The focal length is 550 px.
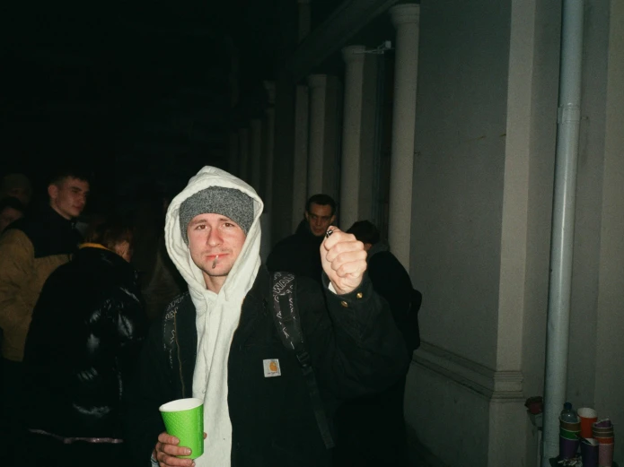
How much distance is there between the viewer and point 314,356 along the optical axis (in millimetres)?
1841

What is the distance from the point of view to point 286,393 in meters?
1.84

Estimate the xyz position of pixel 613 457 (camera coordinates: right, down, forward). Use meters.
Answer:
(1.93, 1.44, 3.57)

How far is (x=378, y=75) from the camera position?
297 inches

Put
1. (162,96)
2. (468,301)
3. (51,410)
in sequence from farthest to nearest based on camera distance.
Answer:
(162,96) > (468,301) > (51,410)

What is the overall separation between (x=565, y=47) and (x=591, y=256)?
4.44ft

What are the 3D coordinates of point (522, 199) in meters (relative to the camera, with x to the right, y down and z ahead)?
(1.54, -0.25, 4.09)

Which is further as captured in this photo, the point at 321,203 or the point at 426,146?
the point at 321,203

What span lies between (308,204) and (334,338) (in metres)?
4.37

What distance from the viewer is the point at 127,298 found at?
2.86 meters

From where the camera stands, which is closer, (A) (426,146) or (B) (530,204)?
(B) (530,204)

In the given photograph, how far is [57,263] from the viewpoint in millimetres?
3754

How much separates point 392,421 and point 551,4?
3.59 meters

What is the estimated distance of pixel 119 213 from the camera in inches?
129

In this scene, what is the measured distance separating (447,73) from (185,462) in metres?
4.05

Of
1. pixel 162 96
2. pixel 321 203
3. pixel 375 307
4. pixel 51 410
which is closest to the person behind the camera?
pixel 375 307

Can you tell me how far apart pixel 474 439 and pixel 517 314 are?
101 centimetres

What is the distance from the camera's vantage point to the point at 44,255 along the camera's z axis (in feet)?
12.1

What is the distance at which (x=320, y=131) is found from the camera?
914cm

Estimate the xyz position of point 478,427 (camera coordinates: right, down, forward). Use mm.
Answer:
(1252, 1462, 4198)

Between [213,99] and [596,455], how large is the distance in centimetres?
1642

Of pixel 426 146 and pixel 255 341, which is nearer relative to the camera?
pixel 255 341

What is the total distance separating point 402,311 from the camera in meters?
4.42
